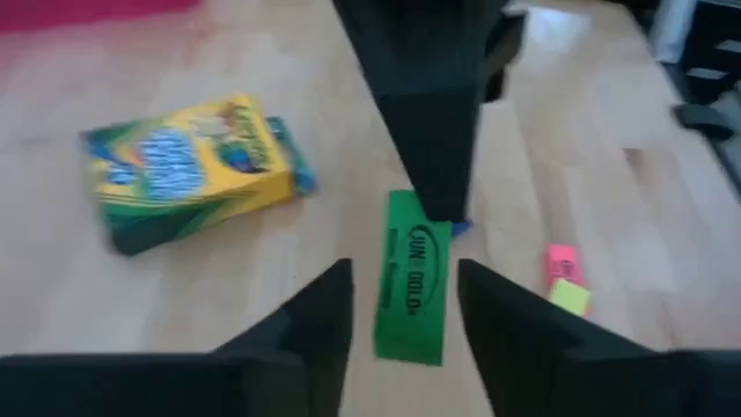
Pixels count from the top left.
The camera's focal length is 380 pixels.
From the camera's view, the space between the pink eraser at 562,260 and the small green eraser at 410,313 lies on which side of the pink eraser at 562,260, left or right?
Left.
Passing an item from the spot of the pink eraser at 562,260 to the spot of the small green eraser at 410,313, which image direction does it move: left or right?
Left.
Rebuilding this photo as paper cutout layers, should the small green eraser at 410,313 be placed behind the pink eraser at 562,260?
No.
